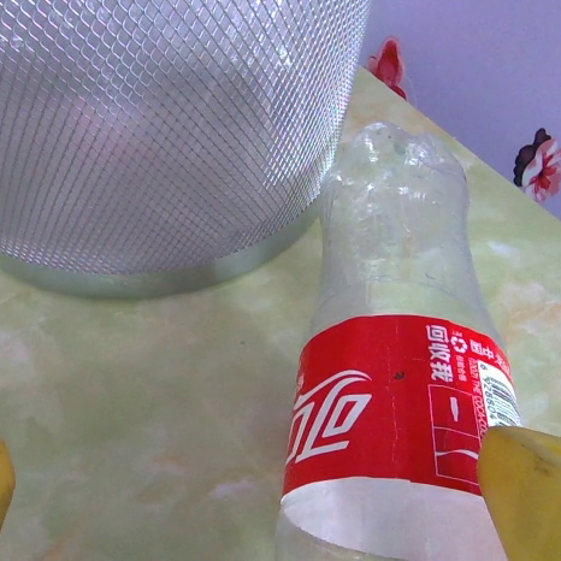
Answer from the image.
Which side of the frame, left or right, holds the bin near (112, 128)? Left.
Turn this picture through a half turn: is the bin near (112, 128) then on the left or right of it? Right.
